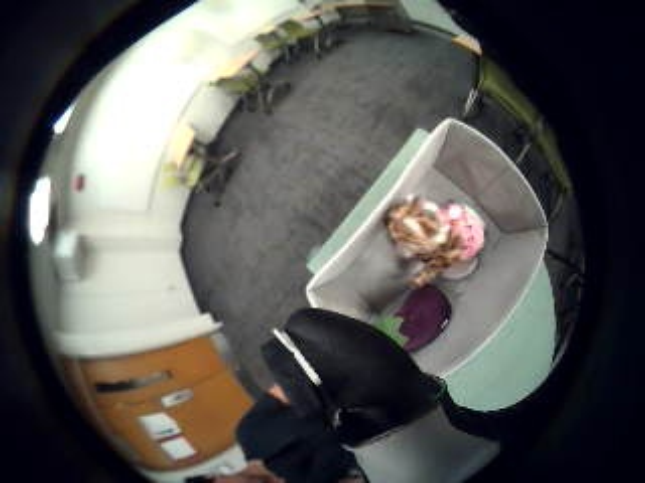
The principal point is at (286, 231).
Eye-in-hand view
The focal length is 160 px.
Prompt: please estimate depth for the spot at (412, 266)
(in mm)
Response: 274 millimetres

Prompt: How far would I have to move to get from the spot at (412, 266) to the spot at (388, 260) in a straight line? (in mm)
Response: 58 millimetres

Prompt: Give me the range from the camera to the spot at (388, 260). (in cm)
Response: 29.9 centimetres

